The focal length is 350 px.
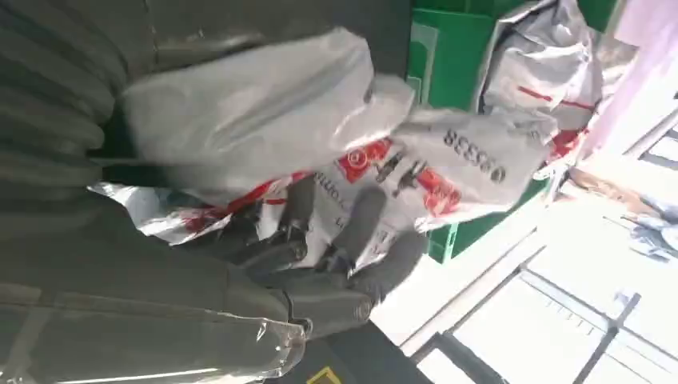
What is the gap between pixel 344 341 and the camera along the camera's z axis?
287 mm

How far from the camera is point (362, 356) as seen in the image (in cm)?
27.6
